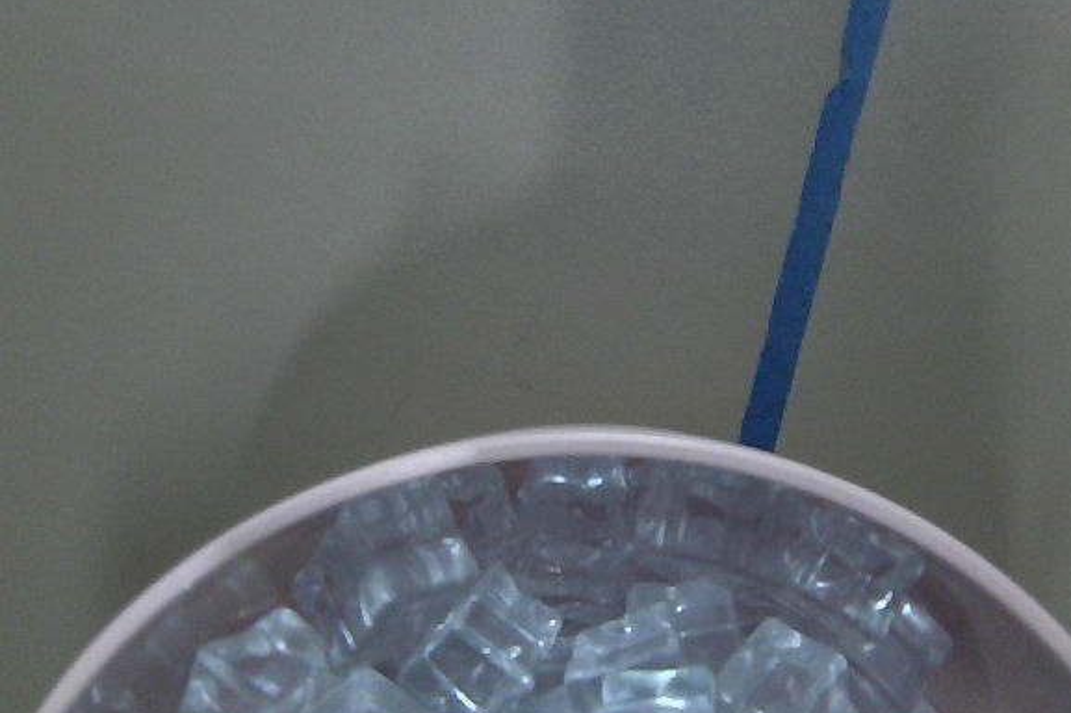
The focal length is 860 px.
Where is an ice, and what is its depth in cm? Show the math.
Location: (782, 687)
Edges: (719, 676), (845, 676)
Size in pixels = 845 - 719 = 126 px
True size ≈ 2.5 cm
Distance = focal length · true size / size in pixels = 860 · 2.5 / 126 = 17.1 cm
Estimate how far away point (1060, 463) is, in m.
0.23
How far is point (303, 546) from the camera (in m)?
0.17
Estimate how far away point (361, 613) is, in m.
0.17
